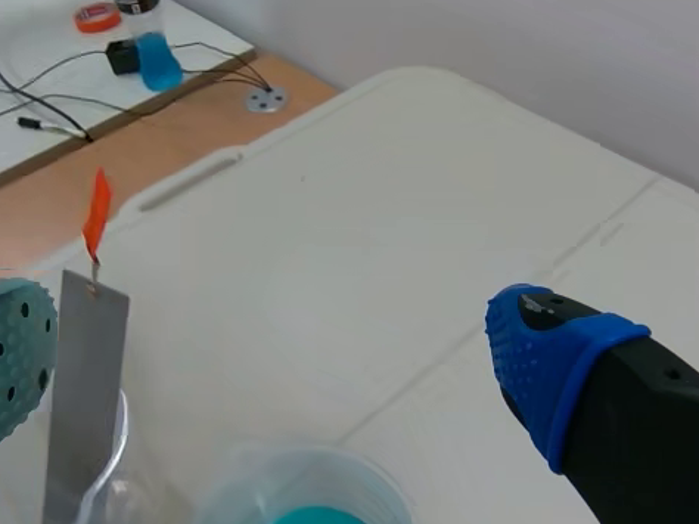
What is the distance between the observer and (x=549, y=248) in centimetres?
42.0

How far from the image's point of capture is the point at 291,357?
37.3 cm

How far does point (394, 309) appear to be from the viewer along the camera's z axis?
39.4cm

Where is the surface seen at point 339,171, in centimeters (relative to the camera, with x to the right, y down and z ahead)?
(-0.9, -7.5, 48.9)

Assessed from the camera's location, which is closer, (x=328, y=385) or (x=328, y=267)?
(x=328, y=385)

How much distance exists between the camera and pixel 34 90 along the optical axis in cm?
100.0

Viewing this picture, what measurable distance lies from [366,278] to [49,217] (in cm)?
58.8

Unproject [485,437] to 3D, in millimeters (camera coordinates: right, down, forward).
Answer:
(78, 101, 330)

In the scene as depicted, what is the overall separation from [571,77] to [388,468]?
1.613 feet

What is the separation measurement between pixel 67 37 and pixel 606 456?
128.2cm

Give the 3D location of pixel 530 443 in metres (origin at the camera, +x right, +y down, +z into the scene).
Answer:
(0.102, 0.103, 0.325)

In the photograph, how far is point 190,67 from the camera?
3.328 ft

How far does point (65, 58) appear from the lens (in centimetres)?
106.8

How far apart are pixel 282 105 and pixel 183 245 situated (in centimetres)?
55.1

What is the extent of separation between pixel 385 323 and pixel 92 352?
18.9cm

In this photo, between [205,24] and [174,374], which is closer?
[174,374]

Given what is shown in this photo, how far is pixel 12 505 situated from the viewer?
31.5 centimetres

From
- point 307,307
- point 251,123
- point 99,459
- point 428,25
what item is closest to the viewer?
point 99,459

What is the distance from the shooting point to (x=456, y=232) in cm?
43.7

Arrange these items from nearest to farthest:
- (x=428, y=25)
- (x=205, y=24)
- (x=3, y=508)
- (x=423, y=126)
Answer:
(x=3, y=508) < (x=423, y=126) < (x=428, y=25) < (x=205, y=24)

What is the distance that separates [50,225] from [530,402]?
0.822m

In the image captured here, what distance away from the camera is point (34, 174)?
2.829ft

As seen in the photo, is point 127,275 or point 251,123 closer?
point 127,275
